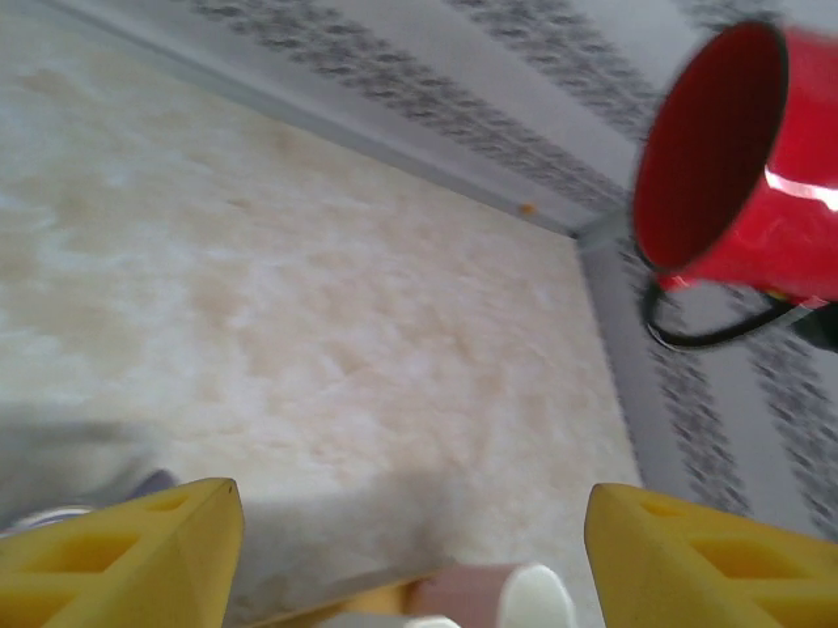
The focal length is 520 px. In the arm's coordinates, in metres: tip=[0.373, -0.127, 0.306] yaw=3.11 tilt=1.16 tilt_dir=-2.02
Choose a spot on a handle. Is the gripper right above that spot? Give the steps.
Handle: pixel (783, 313)
Spot straight below the gripper: (54, 580)
Gap right in the picture ~ 0.174 m
Gap up in the picture ~ 0.095 m
Picture right, in the arm's axes = (cos(yaw), sin(yaw)) = (cos(3.11), sin(3.11)) = (-1.000, 0.032)
Picture up, in the arm's axes = (-sin(yaw), cos(yaw)) = (-0.032, -1.000)
Move = gap right * picture right + gap up * picture up = 0.174 * (-1.000, 0.032) + 0.095 * (-0.032, -1.000) = (-0.177, -0.089) m
New position = tip + move = (0.373, -0.127) + (-0.177, -0.089) = (0.196, -0.216) m
Distance to move = sqrt((-0.177)**2 + (-0.089)**2) = 0.198 m
Lined up (within 0.02 m)? 0.198 >= 0.02, so no
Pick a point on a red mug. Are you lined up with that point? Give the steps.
Red mug: pixel (737, 186)
Spot straight below the gripper: (54, 580)
Gap right in the picture ~ 0.125 m
Gap up in the picture ~ 0.129 m
Picture right, in the arm's axes = (cos(yaw), sin(yaw)) = (cos(3.11), sin(3.11)) = (-1.000, 0.032)
Picture up, in the arm's axes = (-sin(yaw), cos(yaw)) = (-0.032, -1.000)
Move = gap right * picture right + gap up * picture up = 0.125 * (-1.000, 0.032) + 0.129 * (-0.032, -1.000) = (-0.129, -0.125) m
New position = tip + move = (0.373, -0.127) + (-0.129, -0.125) = (0.244, -0.252) m
Distance to move = sqrt((-0.129)**2 + (-0.125)**2) = 0.180 m
Lined up (within 0.02 m)? 0.180 >= 0.02, so no
